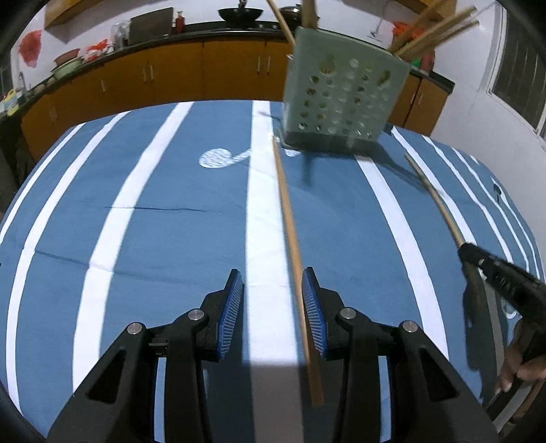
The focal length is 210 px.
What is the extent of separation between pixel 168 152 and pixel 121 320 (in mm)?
187

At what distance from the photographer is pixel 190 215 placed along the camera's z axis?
6.49 inches

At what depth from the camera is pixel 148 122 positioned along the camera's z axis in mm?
261

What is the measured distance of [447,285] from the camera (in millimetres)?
144

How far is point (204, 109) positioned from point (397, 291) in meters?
0.352

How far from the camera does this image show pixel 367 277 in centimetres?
14.6

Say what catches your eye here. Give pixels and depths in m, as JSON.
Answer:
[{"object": "holder", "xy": [341, 99], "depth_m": 0.194}]

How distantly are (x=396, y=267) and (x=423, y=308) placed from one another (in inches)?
1.78

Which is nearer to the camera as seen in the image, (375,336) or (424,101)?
(375,336)

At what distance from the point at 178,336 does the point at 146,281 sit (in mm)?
81

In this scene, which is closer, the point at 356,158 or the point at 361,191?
the point at 361,191

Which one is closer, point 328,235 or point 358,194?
point 328,235

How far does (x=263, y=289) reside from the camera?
13.4 cm

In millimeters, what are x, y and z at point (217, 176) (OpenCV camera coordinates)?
(-53, -43, 197)

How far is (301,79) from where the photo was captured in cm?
17.4

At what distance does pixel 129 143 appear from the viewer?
0.734ft

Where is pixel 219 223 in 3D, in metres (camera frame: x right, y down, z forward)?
(-0.042, 0.001, 0.163)

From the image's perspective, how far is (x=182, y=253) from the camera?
143 millimetres
